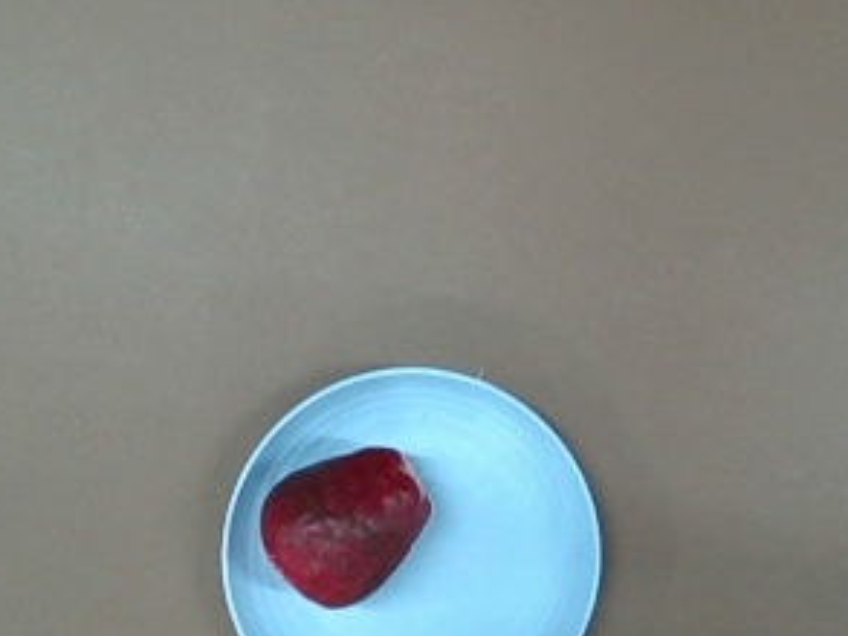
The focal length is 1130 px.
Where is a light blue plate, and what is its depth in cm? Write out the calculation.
Pixel: (478, 620)
Edges: (224, 556), (600, 556)
Size in the image = 600 - 224 = 376 px
True size ≈ 19.9 cm
Distance = focal length · true size / size in the image = 1130 · 19.9 / 376 = 59.8 cm
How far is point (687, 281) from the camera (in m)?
0.621
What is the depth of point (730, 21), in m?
0.623
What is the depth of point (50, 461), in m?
0.606
